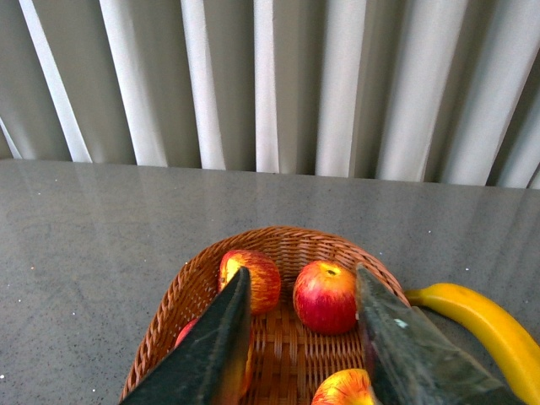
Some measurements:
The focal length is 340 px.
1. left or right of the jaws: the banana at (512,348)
right
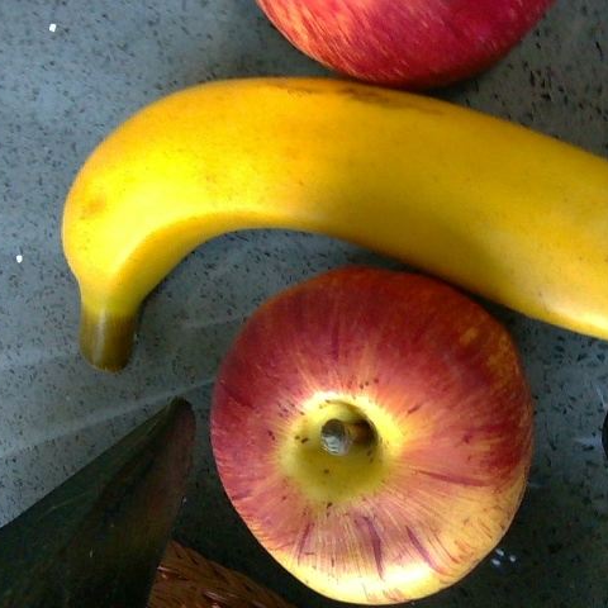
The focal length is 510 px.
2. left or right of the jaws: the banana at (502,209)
right
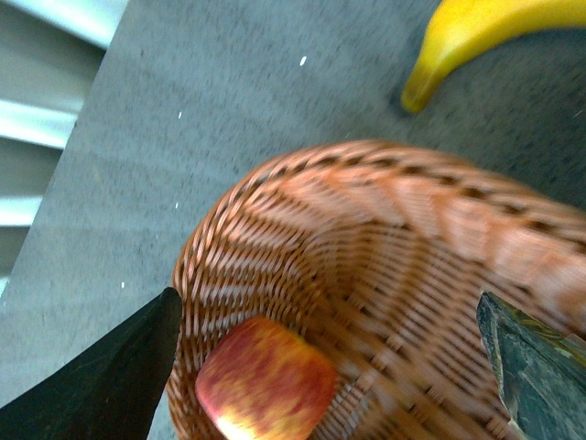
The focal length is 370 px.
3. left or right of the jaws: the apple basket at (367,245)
right
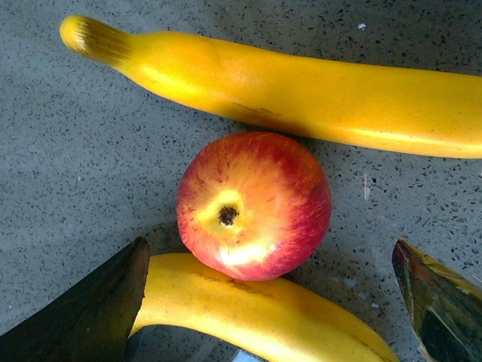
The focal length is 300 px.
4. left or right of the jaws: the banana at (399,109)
right
